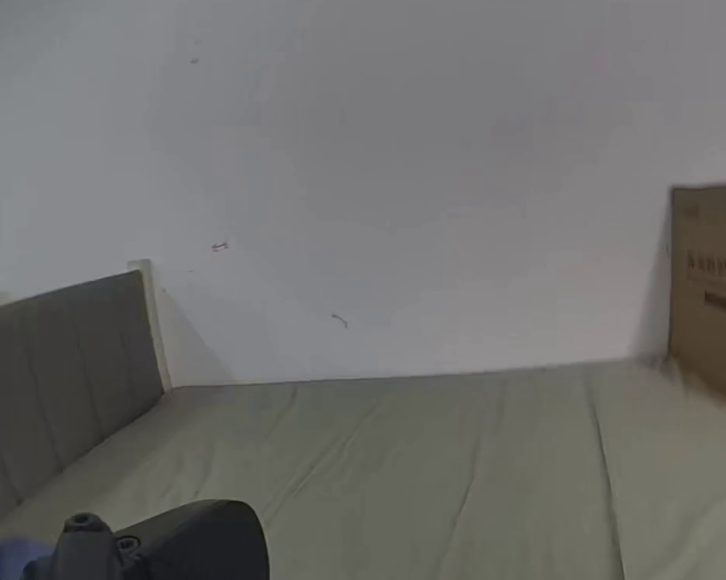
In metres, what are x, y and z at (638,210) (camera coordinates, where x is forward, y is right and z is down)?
(0.997, 0.724, -0.224)

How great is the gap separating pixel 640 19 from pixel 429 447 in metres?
1.237

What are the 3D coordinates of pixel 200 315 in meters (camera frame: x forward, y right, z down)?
(1.286, -0.490, 0.072)

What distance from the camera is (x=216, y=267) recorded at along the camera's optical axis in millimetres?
1251

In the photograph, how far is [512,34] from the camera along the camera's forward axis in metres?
0.993

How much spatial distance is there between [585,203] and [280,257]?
32.68 inches

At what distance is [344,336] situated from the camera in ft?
3.962

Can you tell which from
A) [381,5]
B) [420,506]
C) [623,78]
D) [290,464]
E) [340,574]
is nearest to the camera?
[340,574]

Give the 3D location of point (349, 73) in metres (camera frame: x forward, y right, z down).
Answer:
(1.096, -0.066, -0.570)

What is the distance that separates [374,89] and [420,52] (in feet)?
0.512

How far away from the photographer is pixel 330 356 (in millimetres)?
1225

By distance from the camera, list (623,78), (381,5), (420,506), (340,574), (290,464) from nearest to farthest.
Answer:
(340,574), (420,506), (290,464), (623,78), (381,5)

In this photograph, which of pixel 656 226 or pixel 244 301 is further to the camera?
pixel 244 301

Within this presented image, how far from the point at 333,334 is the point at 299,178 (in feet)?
1.399

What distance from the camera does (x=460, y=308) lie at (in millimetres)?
1134

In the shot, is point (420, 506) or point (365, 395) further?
point (365, 395)

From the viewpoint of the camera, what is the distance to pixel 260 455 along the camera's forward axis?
2.786ft

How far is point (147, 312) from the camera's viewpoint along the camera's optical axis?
49.35 inches

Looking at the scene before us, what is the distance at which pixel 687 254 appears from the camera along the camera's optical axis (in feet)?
2.981

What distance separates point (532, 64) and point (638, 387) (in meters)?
0.872

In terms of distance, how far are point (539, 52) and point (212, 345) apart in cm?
122.8

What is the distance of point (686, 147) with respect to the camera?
3.066ft

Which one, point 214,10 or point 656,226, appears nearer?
point 656,226
